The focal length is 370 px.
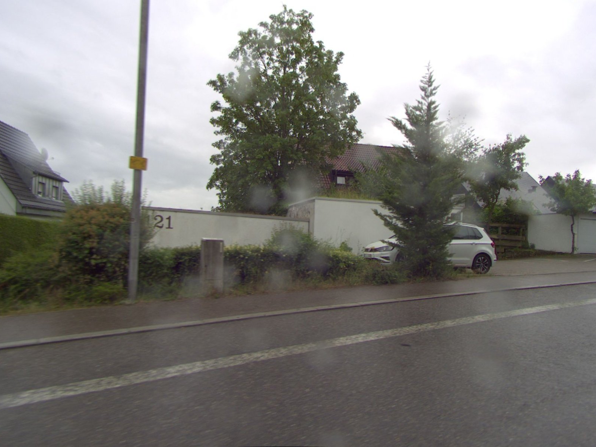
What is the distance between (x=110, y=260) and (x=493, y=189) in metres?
22.3

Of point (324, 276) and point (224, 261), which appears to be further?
point (324, 276)

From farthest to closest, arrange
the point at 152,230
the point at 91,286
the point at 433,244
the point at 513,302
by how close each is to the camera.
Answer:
the point at 433,244
the point at 513,302
the point at 152,230
the point at 91,286

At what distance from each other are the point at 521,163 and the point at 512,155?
1283 millimetres

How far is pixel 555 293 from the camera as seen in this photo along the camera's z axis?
8.47 m

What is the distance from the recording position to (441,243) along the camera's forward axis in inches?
398

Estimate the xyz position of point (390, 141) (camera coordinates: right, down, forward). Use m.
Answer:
(2.54, -2.15, 10.17)

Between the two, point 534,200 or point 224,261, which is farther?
point 534,200

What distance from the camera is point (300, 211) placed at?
1438 centimetres

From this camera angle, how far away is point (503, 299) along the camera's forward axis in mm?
7614

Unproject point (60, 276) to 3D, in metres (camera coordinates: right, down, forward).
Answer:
(-3.99, 0.86, 6.01)

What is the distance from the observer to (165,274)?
22.8 ft

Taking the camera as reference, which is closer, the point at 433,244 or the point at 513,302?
the point at 513,302

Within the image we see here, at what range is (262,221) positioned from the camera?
42.6 feet

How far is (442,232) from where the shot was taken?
969 cm

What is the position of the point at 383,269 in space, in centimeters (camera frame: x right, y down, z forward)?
(207, 108, 899)

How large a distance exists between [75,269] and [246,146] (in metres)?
11.8

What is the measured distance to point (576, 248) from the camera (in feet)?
70.3

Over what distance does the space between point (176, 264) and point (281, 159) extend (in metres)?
12.5

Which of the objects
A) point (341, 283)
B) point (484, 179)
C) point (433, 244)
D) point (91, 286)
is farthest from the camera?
point (484, 179)

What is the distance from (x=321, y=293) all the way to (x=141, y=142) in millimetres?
4818

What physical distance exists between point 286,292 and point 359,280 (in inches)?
77.3

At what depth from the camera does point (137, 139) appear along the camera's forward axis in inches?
239
